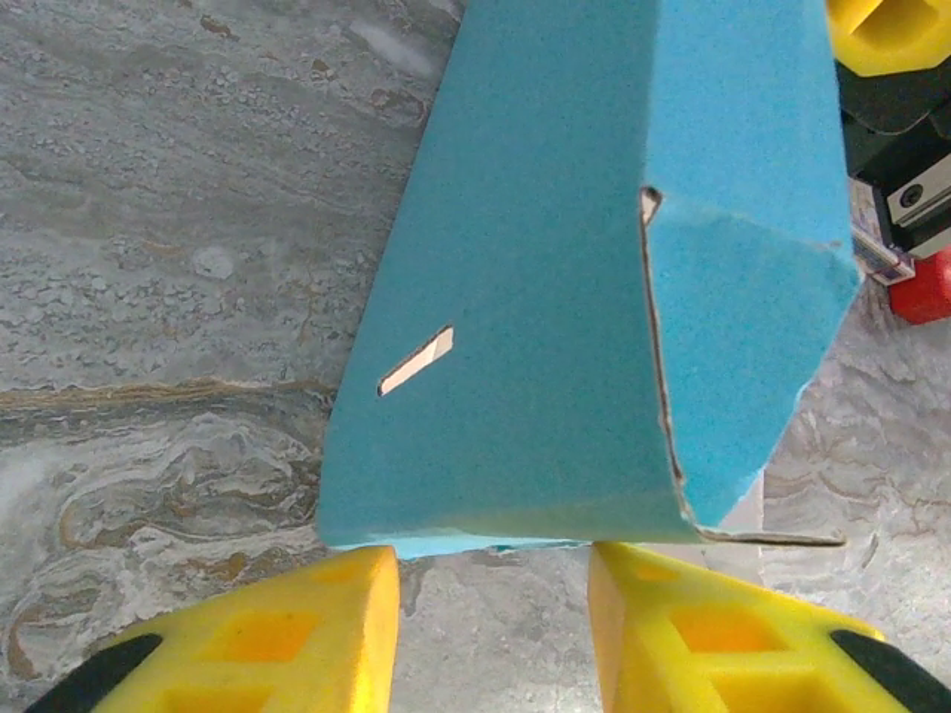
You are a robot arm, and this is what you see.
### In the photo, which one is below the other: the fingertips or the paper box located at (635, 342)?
the fingertips

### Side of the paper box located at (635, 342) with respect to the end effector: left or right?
right

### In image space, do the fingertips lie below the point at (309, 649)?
no

